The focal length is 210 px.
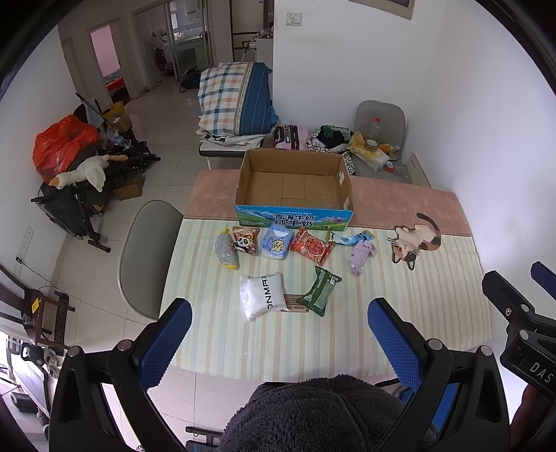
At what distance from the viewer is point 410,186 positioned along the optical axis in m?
0.791

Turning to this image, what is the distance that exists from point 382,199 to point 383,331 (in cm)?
75.9

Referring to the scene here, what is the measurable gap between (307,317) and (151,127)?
313.3 centimetres

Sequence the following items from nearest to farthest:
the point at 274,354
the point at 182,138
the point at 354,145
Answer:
the point at 274,354
the point at 354,145
the point at 182,138

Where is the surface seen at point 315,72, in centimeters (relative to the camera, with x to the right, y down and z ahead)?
(21.6, -102.3, 102.3)

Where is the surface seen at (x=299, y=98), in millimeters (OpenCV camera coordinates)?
(129, -916, 1201)

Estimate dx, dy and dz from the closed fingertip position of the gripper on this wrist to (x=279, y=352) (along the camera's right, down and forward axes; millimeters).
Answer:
(-1, 256, 354)

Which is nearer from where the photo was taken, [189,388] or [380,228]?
[380,228]

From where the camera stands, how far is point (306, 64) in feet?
3.219

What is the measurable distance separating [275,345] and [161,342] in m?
0.479

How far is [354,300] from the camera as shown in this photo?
0.556 metres

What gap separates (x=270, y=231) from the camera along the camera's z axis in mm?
619

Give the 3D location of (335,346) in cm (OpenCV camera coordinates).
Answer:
(14.5, 28.6, 49.2)

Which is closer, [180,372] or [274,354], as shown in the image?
[274,354]

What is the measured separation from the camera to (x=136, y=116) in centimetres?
258.2

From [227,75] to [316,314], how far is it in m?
1.473

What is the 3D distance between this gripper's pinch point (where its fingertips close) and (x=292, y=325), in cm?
43.7

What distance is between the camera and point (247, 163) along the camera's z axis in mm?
709

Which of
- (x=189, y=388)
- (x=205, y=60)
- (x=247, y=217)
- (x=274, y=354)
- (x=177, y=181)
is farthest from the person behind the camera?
(x=205, y=60)

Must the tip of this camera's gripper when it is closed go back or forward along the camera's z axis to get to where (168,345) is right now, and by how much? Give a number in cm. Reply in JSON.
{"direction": "back", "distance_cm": 5.0}

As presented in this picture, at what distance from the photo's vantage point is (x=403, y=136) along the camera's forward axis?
1.238 metres

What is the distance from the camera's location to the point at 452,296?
55.1 centimetres

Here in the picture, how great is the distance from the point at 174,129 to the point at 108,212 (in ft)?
4.412

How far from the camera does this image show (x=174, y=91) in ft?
9.811

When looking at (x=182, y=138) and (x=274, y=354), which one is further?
(x=182, y=138)

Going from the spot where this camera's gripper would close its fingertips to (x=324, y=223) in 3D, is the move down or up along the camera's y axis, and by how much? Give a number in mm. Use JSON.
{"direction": "up", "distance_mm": 76}

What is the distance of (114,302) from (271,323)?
1411mm
